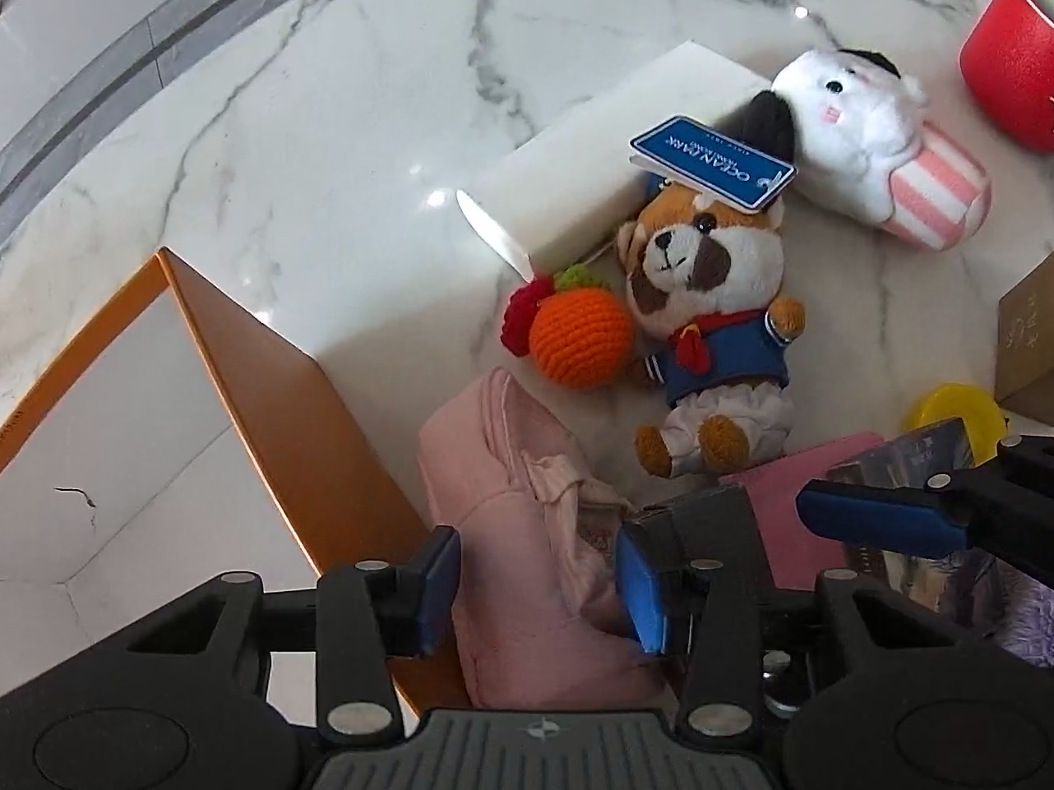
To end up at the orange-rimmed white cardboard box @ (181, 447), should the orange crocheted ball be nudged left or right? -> left
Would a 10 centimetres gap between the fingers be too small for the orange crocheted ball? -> no
